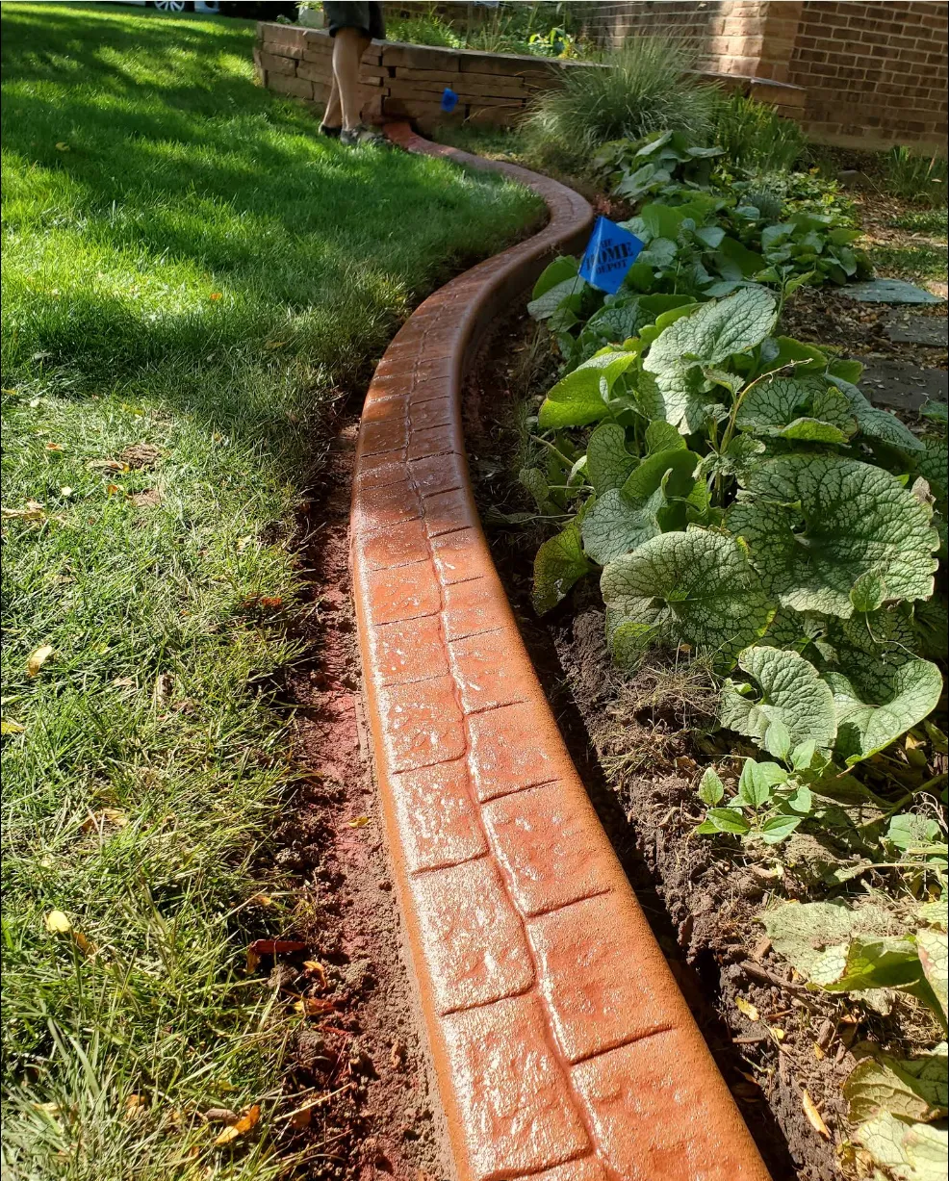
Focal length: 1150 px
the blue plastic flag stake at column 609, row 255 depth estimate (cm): 157
